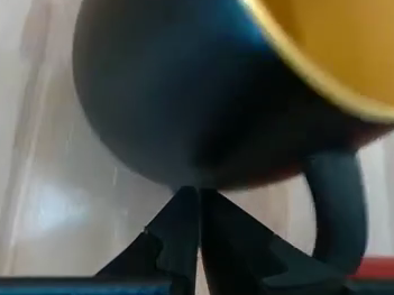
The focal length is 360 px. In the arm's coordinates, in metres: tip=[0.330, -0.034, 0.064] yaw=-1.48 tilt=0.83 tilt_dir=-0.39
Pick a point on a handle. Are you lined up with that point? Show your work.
Handle: pixel (341, 209)
Spot straight below the gripper: (127, 227)
Error right in the image ≈ 0.018 m
Error up in the image ≈ -0.006 m, ignoring height (the point only appears above the landing spot because of the viewpoint)
Image right, in the arm's axes = (cos(yaw), sin(yaw)) = (cos(-1.48), sin(-1.48)) = (0.091, -0.996)
Image up, in the arm's axes = (-sin(yaw), cos(yaw)) = (0.996, 0.091)
Move = error right * image right + error up * image up = 0.018 * (0.091, -0.996) + (-0.006) * (0.996, 0.091) = (-0.004, -0.018) m
New position = tip + move = (0.330, -0.034) + (-0.004, -0.018) = (0.326, -0.052) m
Length of the move = sqrt((-0.004)^2 + (-0.018)^2) = 0.018 m
Lined up (within 0.02 m)? 0.018 < 0.02, so yes
